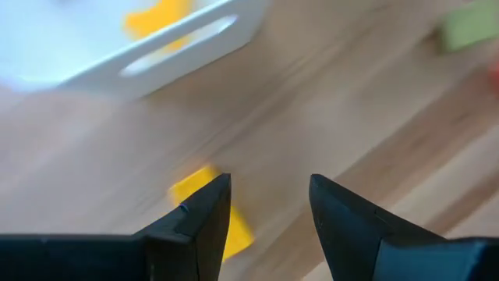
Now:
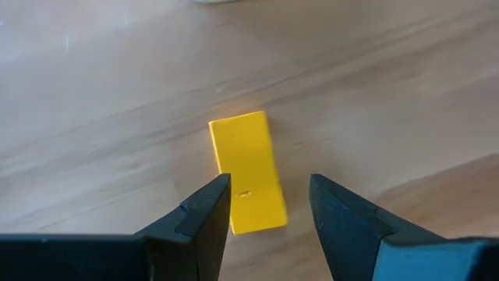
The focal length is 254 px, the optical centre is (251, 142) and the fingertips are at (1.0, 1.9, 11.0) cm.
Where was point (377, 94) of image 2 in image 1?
[294, 118]
